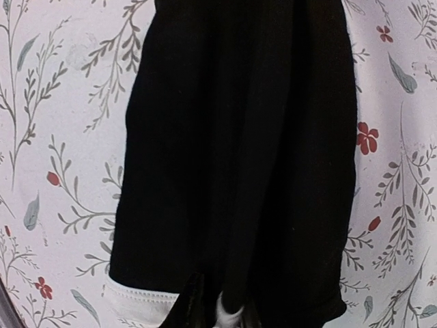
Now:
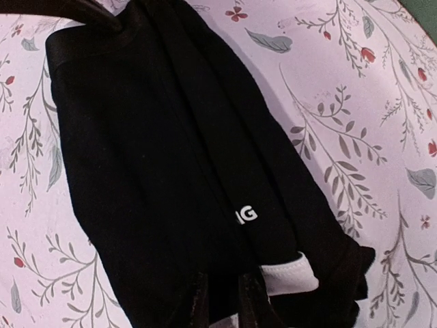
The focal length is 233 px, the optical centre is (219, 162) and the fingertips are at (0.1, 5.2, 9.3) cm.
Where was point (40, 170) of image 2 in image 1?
[126, 87]
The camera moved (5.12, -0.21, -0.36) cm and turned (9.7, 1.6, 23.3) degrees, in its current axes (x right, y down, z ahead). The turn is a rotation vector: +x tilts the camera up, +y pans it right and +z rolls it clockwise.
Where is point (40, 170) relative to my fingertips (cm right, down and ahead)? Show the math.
In image 1: (126, 87)
Lens distortion: too large to triangulate
Estimated depth ≈ 11.2 cm
Right of the camera ≈ -10.8 cm
Down from the camera ≈ 0.5 cm
Offset = (right, down, depth) − fingertips = (-10.8, 0.5, 11.2) − (0.1, 5.2, 9.3) = (-10.9, -4.7, 1.9) cm
If I closed now, would that point be between the fingertips? no
